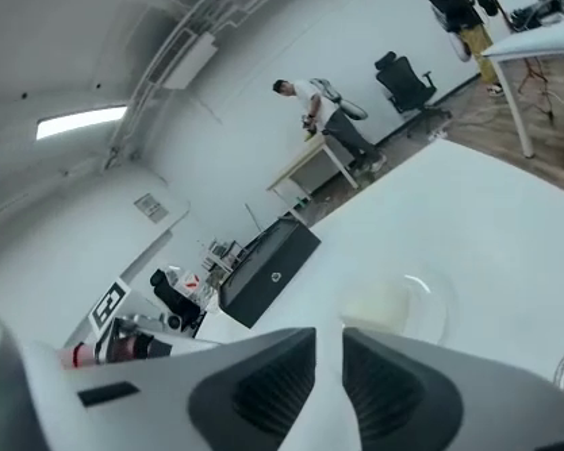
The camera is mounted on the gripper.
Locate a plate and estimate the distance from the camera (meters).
[407, 307], 0.2 meters
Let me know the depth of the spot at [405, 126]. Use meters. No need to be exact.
That's 2.6 meters.
